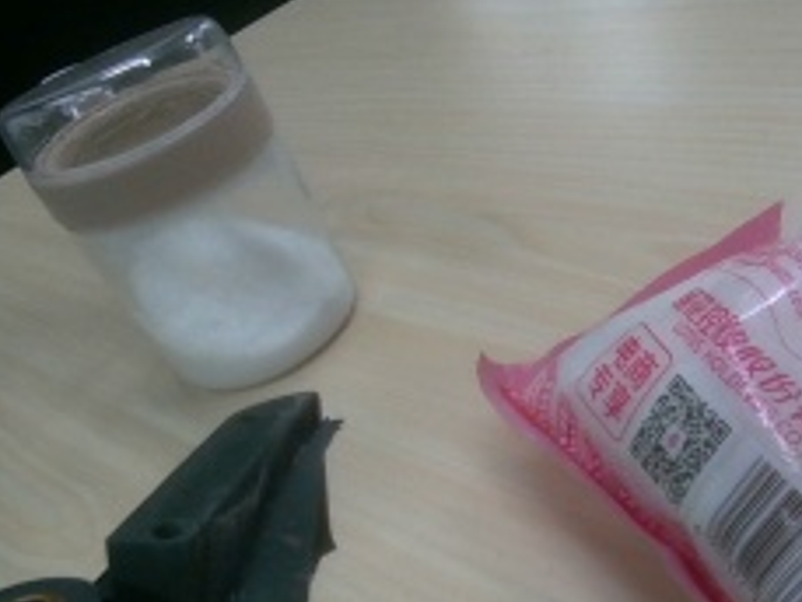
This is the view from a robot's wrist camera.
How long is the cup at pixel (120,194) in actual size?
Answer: It measures roughly 12.2 cm.
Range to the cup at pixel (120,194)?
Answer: 22.9 cm or so.
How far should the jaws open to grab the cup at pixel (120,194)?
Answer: Maybe 7.3 cm.
